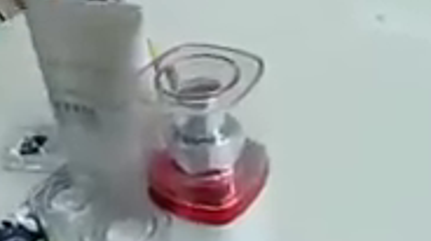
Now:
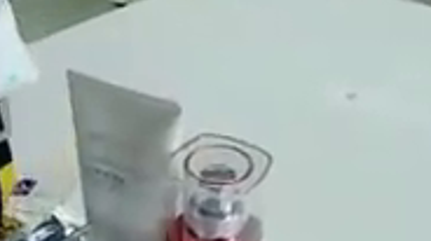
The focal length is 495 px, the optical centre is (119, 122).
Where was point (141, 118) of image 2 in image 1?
[103, 32]
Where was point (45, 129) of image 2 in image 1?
hidden
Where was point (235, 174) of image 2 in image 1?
[218, 85]
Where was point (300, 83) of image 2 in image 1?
[325, 10]
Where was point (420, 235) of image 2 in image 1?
out of view
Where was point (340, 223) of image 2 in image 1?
[377, 153]
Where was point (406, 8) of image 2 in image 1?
out of view
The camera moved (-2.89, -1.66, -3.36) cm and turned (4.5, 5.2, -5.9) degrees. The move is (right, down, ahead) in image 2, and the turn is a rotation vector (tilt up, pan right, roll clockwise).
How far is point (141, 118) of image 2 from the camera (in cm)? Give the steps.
In image 1: (103, 32)
Lens distortion: small
Corrected for the turn = (103, 32) rotated by (-4.5, -5.2, 5.9) degrees = (66, 68)
Shift in x = 66 − 141 = -75 px
Pixels from centre = 66 − 119 = -53 px
Depth = (focal length × move right − pixels from centre × move ahead) / shift = (495 × (-2.89) − (-53) × (-3.36)) / (-75) = (-1430.55 − 178.08) / (-75) = -1608.63 / (-75) = 21.4 cm
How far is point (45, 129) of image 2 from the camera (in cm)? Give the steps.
In image 1: hidden, so can't triangulate
Depth by eye ≈ 55.0 cm
